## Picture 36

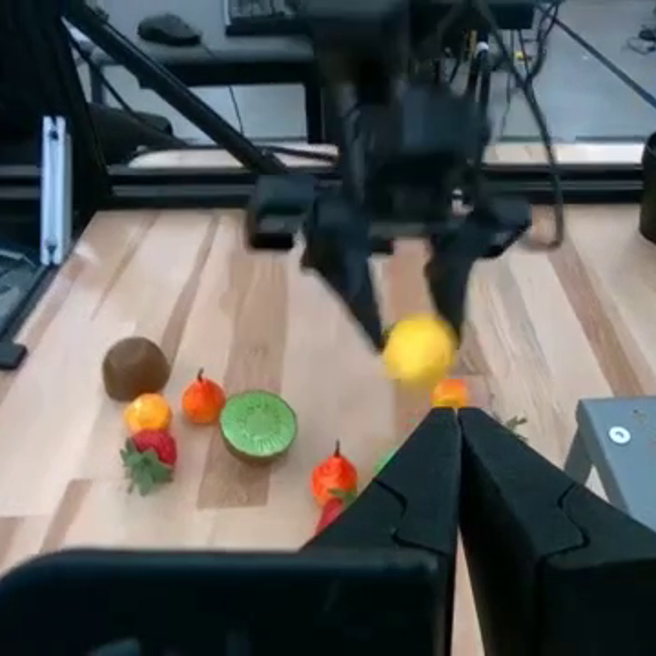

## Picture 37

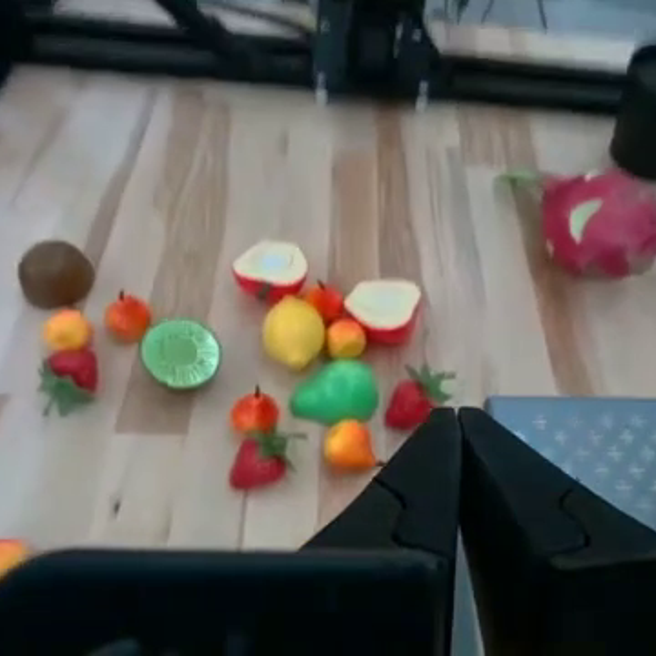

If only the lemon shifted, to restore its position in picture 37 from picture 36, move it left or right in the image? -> Left
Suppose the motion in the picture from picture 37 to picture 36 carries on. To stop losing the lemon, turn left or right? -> Right
